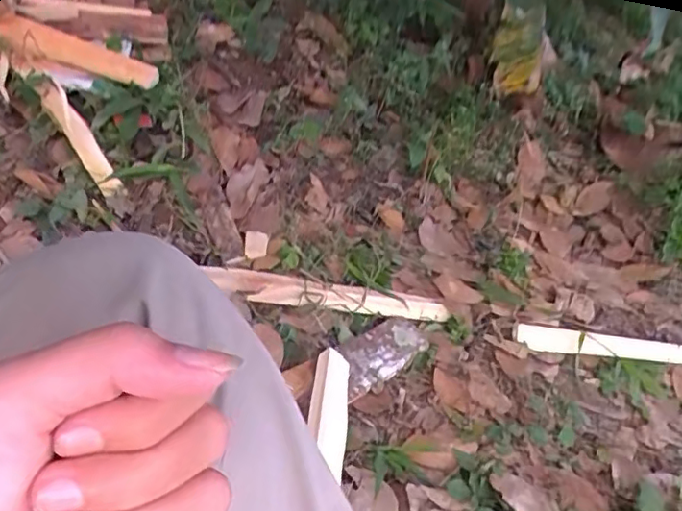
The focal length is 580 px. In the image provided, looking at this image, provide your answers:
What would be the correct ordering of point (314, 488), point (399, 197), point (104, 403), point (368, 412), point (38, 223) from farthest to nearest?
point (399, 197) > point (38, 223) > point (368, 412) > point (314, 488) > point (104, 403)

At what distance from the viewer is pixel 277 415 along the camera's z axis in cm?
33.4

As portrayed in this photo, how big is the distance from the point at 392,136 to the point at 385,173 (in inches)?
4.36

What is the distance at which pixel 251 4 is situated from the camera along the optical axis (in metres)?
1.25

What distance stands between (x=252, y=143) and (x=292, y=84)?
224mm

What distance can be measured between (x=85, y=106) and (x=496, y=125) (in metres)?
0.84

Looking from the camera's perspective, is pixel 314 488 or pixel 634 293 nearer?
pixel 314 488

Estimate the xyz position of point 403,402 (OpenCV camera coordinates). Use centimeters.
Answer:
(9.3, 21.7, 85.2)

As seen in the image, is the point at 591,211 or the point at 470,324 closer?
the point at 470,324

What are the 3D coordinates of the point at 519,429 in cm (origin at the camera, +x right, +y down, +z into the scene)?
(25.2, 24.6, 81.8)

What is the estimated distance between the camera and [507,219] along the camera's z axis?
1205 mm

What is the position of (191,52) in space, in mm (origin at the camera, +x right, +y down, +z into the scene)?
(-313, -425, 1213)

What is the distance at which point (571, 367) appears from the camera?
93.4cm

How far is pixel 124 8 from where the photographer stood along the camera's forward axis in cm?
121.6

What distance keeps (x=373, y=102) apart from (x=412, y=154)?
0.466 ft

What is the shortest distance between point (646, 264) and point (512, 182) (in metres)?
0.30

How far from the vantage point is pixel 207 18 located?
129.4 centimetres

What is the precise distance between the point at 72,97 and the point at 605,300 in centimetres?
104.8

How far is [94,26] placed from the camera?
3.740 feet

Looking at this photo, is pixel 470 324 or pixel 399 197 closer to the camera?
pixel 470 324

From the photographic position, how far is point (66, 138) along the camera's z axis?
1017 mm

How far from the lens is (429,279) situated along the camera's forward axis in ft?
3.43

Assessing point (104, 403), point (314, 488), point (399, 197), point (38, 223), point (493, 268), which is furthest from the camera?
point (399, 197)
